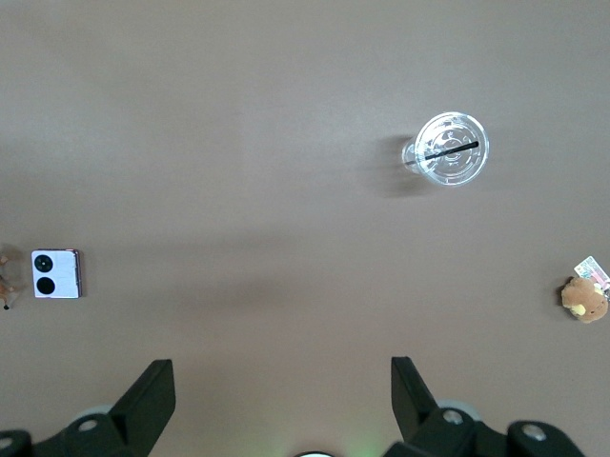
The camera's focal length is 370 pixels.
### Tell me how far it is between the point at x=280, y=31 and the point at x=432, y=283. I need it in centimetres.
49.3cm

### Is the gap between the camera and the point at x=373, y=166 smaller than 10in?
No

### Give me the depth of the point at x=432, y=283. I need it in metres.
0.650m

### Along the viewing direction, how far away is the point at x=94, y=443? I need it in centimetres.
9.6cm

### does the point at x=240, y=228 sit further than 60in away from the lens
No

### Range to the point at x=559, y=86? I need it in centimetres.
59.5cm

